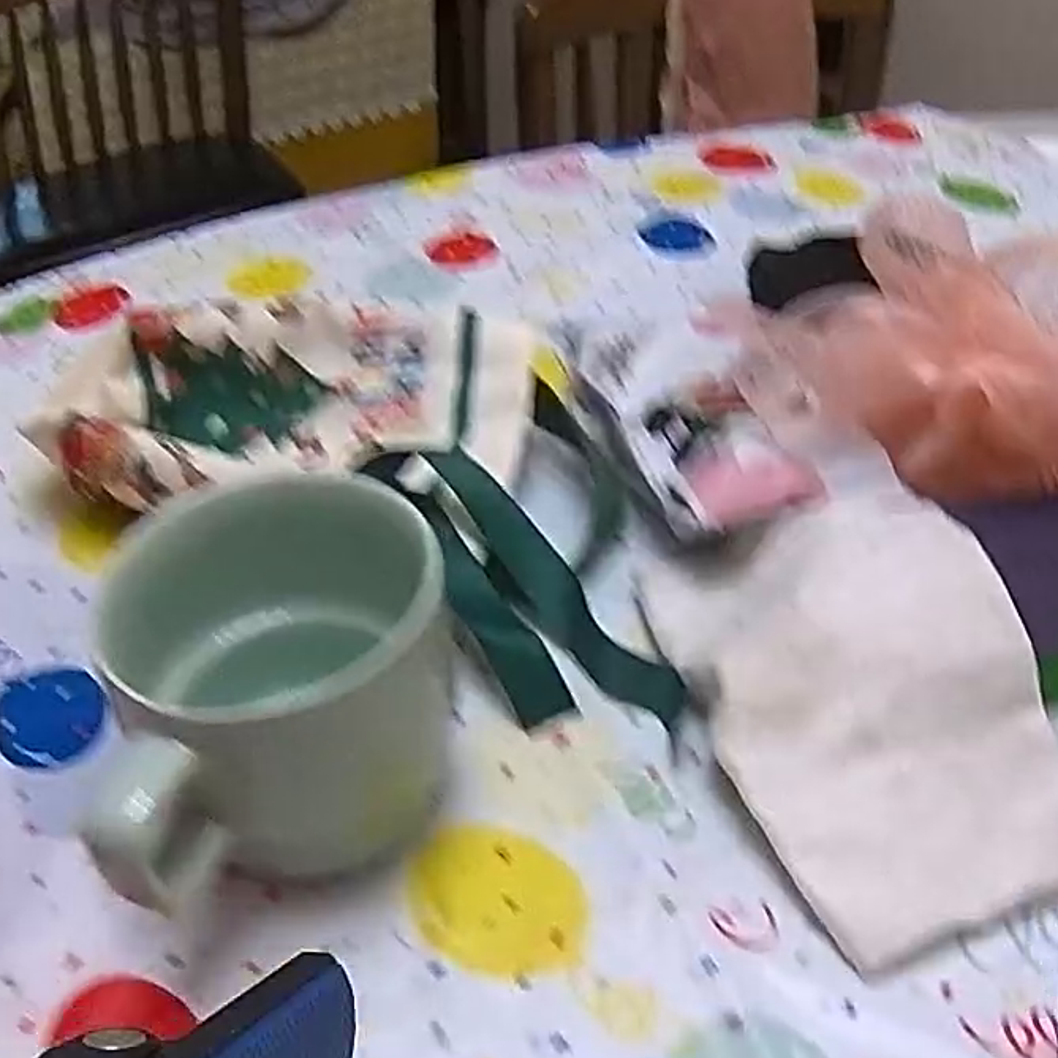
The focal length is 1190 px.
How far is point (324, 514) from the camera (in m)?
0.30
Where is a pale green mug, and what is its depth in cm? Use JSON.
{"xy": [268, 639], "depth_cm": 31.4}
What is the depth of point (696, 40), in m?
1.07
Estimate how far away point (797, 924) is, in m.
0.29
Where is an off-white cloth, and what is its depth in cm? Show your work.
Location: (857, 661)
Edge pixels: (734, 782), (1034, 662)
Apparent span = √((1034 - 734)² + (782 - 662)²) = 323 px
Physical span ≈ 9.0 cm
Depth = focal length · physical span / apparent span = 1190 · 9.0 / 323 = 33.2 cm
